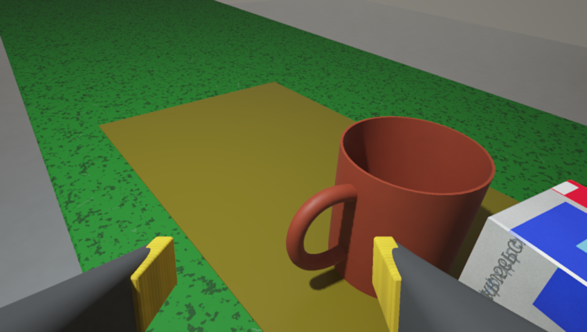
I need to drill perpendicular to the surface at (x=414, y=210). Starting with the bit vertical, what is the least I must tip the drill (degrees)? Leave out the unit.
90
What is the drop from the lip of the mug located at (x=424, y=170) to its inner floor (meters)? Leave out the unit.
0.083
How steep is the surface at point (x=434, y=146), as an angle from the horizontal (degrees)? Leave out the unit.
90
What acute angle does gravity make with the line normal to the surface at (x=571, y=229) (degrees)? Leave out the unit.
0
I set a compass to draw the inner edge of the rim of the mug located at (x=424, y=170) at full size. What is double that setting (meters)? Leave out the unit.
0.084
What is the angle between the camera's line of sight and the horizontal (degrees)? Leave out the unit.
34
